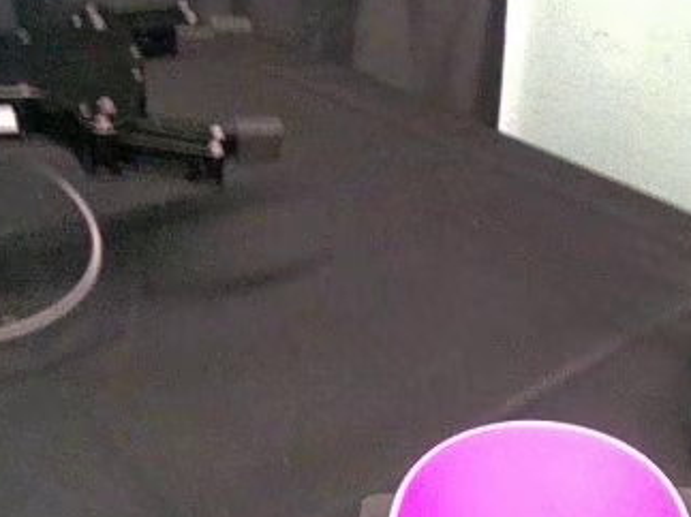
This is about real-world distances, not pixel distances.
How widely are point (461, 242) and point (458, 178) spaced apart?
0.092 m

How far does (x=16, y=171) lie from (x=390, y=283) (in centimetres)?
27.9

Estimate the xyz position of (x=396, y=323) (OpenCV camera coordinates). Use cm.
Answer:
(2.5, 3.1, 39.7)

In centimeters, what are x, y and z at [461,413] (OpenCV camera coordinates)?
(4.7, 6.2, 33.6)

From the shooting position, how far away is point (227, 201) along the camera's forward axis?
52.4cm

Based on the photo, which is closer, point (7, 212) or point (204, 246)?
point (204, 246)

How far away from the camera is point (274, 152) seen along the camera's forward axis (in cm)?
36.2

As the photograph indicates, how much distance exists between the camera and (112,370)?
37.3 cm

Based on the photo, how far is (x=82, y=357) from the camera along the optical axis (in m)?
0.383

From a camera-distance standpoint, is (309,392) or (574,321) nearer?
(309,392)

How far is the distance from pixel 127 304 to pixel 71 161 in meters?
0.204

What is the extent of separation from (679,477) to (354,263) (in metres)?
0.208

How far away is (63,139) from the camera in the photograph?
0.354 m

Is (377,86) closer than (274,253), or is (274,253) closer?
(274,253)

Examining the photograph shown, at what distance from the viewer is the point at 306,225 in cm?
49.4

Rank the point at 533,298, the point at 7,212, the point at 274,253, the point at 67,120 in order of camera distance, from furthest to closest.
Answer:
the point at 7,212, the point at 274,253, the point at 533,298, the point at 67,120

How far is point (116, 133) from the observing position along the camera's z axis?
342mm

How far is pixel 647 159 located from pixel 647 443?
615 mm

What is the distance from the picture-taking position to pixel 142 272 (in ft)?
1.476

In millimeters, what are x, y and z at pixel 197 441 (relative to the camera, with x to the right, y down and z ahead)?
(-54, 69, 329)

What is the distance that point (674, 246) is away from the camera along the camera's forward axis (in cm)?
45.1

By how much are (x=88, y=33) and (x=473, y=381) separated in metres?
0.221

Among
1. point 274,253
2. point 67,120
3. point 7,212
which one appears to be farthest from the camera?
point 7,212
